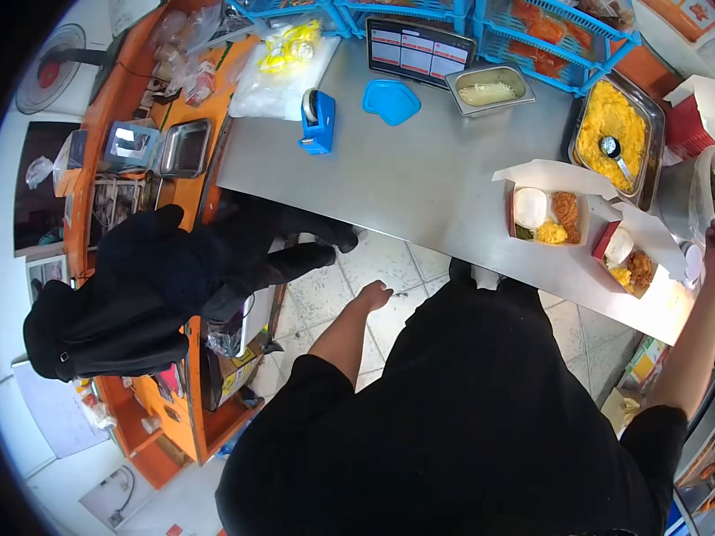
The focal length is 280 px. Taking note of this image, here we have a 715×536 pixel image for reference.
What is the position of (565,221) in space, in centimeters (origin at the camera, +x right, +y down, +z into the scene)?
(44.9, -10.8, 46.9)

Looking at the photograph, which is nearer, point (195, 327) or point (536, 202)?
point (536, 202)

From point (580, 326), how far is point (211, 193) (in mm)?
1976

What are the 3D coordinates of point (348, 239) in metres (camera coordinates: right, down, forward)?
(-0.050, -0.148, 1.445)

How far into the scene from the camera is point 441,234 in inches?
23.69

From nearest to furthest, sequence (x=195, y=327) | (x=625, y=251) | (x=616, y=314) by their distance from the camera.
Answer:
1. (x=625, y=251)
2. (x=616, y=314)
3. (x=195, y=327)

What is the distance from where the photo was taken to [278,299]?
1.772 metres

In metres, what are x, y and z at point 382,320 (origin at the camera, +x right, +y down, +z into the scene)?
(0.149, 0.312, 1.612)

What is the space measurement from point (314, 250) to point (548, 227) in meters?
1.145

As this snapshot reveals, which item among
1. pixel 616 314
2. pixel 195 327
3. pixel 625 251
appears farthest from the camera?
pixel 195 327

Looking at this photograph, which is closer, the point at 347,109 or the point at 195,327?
the point at 347,109

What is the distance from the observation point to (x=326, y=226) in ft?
4.349

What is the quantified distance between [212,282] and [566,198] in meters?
0.986

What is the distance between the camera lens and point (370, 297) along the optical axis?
25.75 inches

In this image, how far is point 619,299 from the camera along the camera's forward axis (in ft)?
1.541

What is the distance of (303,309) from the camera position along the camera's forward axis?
1797mm

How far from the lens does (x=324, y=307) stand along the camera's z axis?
174.5 centimetres

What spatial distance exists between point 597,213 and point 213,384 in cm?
199.7

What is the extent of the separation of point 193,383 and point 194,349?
20.5 cm

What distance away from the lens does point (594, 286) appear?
19.30 inches

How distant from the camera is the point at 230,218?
1.020 m

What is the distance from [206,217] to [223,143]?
27.4 centimetres
